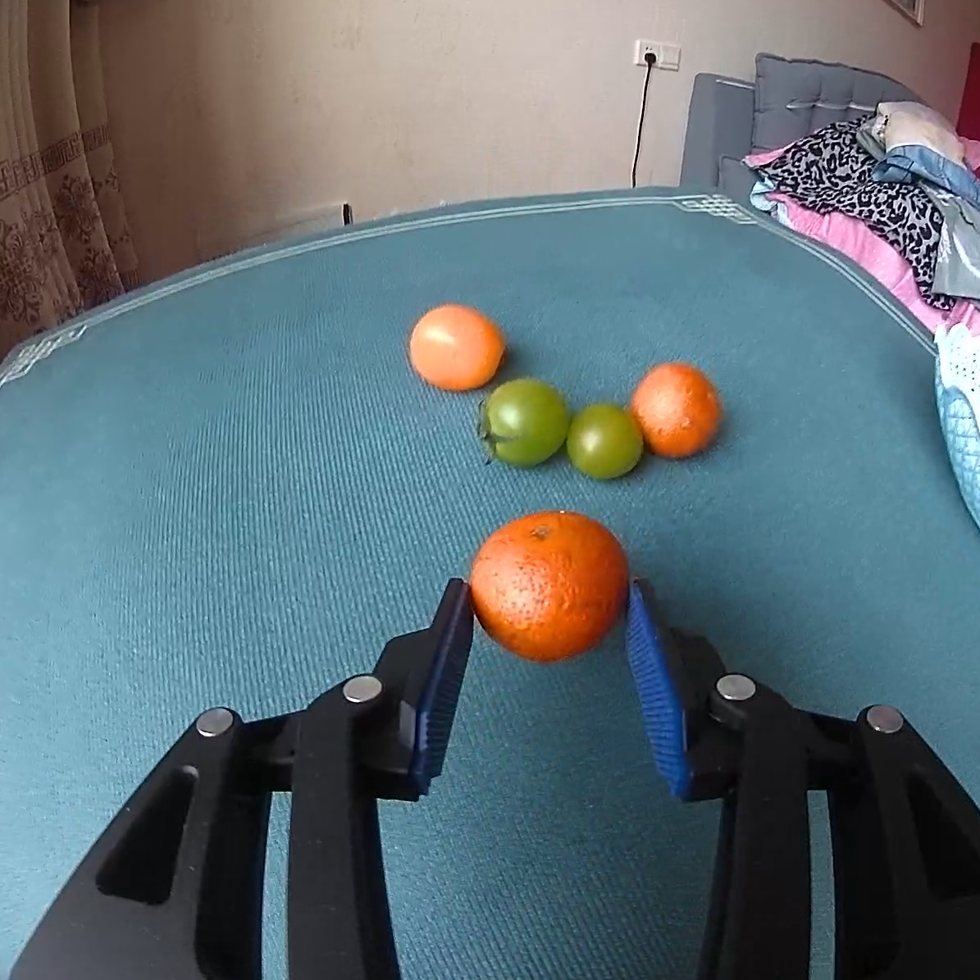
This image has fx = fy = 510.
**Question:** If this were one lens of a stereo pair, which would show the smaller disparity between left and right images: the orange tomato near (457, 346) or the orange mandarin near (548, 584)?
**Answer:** the orange tomato

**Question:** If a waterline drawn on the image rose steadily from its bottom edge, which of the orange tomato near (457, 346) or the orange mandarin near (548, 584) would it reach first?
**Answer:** the orange mandarin

